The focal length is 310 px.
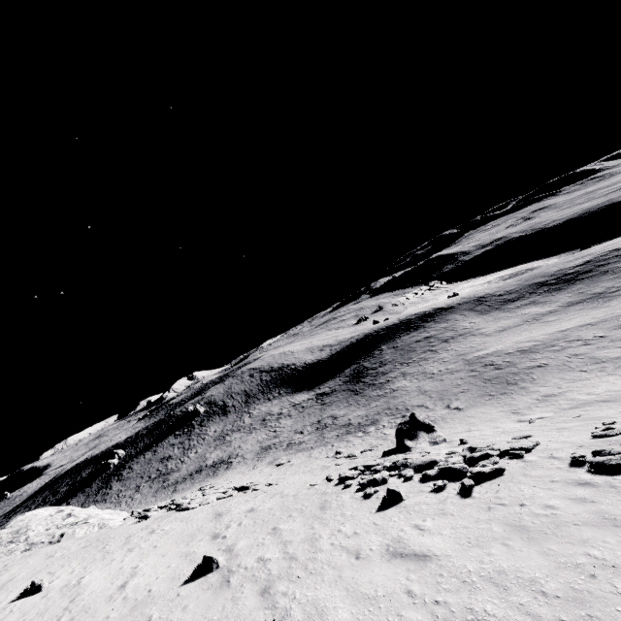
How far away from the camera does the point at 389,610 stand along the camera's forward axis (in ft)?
21.3

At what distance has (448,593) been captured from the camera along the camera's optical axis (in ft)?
21.4

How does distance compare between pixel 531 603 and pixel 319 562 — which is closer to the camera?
pixel 531 603

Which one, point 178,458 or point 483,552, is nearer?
point 483,552

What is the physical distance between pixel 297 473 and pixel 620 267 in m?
57.5

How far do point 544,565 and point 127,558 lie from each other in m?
15.2

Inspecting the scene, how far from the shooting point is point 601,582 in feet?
18.9

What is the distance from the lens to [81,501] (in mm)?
66688

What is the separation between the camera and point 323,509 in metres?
12.7

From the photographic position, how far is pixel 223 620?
7.55 m

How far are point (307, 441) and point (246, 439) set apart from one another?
2171 cm

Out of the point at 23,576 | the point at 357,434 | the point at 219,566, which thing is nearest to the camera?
the point at 219,566

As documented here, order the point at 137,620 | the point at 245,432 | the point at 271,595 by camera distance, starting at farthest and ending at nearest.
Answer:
1. the point at 245,432
2. the point at 137,620
3. the point at 271,595

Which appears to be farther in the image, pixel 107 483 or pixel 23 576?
pixel 107 483

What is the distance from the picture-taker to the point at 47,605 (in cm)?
1072

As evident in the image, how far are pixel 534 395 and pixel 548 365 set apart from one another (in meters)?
5.30

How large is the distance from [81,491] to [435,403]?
83648 millimetres

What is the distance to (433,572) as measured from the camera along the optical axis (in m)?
7.19

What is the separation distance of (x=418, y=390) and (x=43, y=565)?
110ft

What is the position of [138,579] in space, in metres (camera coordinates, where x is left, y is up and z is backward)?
(6.06, -9.48, -10.93)

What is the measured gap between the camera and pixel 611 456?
9.58m

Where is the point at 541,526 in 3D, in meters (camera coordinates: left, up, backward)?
(-5.74, -5.35, -7.70)

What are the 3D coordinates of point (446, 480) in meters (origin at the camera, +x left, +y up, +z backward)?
(-5.34, -6.67, -12.16)
